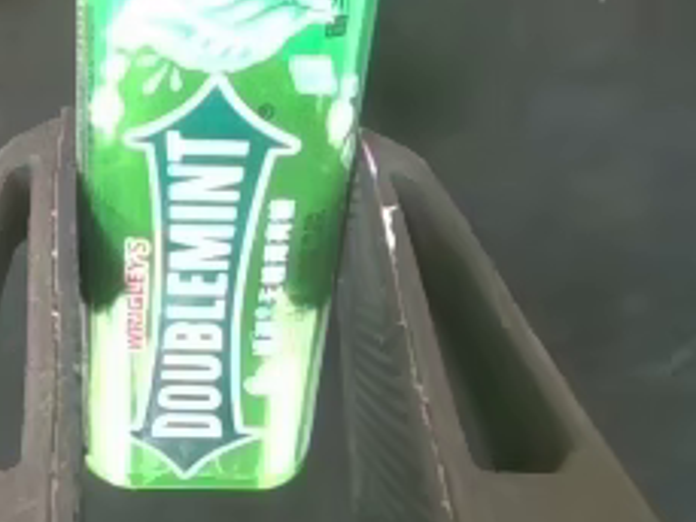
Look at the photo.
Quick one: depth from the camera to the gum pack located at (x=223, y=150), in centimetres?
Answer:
10 centimetres
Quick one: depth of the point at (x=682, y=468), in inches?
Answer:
9 inches
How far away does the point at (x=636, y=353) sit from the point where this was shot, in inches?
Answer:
9 inches
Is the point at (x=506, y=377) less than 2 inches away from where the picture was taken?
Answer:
no
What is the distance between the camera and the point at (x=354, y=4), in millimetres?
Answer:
96 millimetres
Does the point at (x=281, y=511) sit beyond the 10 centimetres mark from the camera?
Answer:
yes
